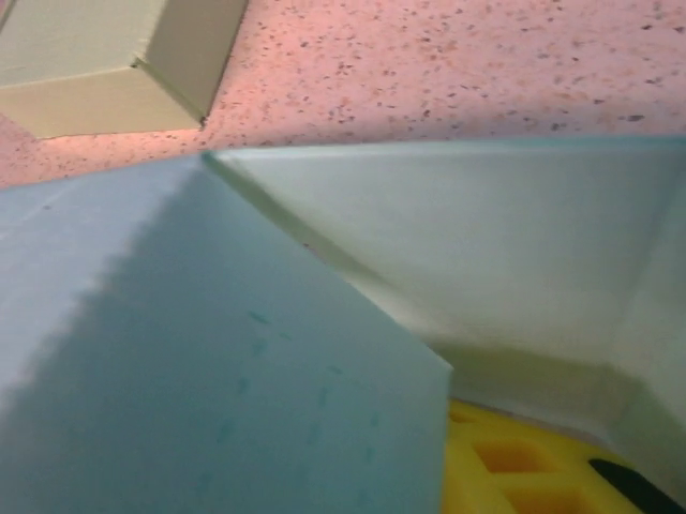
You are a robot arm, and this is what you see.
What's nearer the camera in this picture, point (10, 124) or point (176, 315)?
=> point (176, 315)
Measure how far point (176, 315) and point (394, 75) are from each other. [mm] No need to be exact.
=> roughly 152 mm
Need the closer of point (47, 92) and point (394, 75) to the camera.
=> point (394, 75)
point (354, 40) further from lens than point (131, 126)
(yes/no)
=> no
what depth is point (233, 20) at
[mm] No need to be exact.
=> roughly 212 mm
